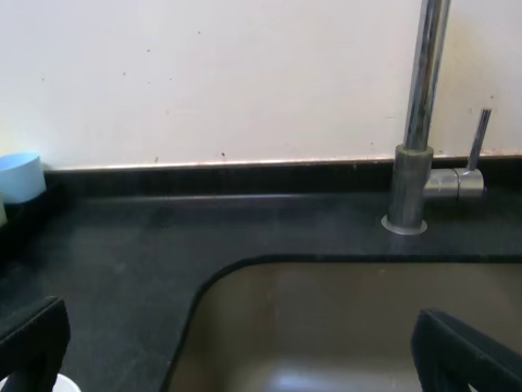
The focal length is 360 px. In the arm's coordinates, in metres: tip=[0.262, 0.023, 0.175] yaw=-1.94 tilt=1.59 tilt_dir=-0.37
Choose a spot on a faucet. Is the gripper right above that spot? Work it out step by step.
Faucet: at (418, 183)
Spot straight below the gripper: below the image
Offset right in the image ~ 0.166 m
Offset up in the image ~ 0.265 m
Image right, in the arm's axes = (cos(yaw), sin(yaw)) = (cos(-1.94), sin(-1.94)) = (-0.361, -0.933)
Image up, in the arm's axes = (-sin(yaw), cos(yaw)) = (0.933, -0.361)
Move = offset right * image right + offset up * image up = 0.166 * (-0.361, -0.933) + 0.265 * (0.933, -0.361) = (0.187, -0.251) m
Goal = tip + move = (0.262, 0.023) + (0.187, -0.251) = (0.449, -0.228) m
Distance to move = sqrt(0.187**2 + (-0.251)**2) = 0.313 m
Lined up (within 0.02 m)? 0.313 >= 0.02, so no
